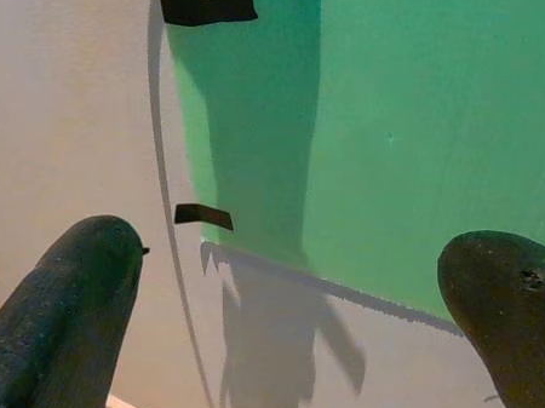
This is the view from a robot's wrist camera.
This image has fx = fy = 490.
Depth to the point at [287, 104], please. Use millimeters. Roughly 276 mm.
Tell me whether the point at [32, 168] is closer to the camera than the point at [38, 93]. No.
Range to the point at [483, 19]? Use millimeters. Roughly 206 mm.
